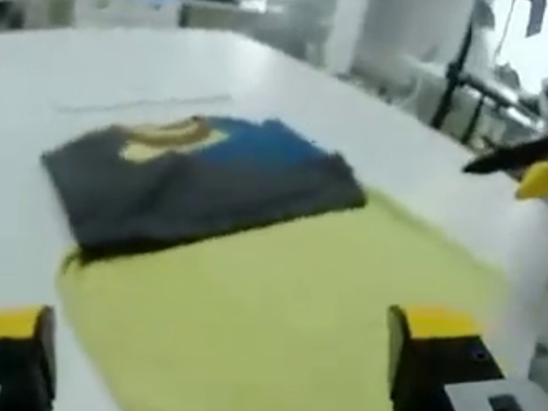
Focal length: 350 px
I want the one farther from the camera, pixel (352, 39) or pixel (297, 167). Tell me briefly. pixel (352, 39)
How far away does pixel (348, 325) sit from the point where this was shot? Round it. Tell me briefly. Estimated at 0.25 m.
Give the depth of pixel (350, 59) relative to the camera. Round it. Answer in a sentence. The camera is 4.35 m from pixel (350, 59).
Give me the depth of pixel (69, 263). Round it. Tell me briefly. Roughly 0.22 m.
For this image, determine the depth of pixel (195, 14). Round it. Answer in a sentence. It's about 2.42 m away.
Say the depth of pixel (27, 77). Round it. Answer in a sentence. Its depth is about 0.46 m.
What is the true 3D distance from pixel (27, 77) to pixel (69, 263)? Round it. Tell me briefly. Roughly 0.44 m in a straight line.
